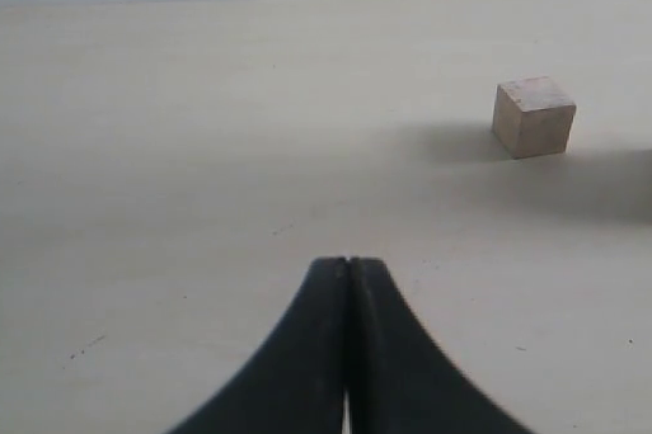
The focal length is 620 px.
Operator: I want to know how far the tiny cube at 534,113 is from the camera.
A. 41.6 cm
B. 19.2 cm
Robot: A
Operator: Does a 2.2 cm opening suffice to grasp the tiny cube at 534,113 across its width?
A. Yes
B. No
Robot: B
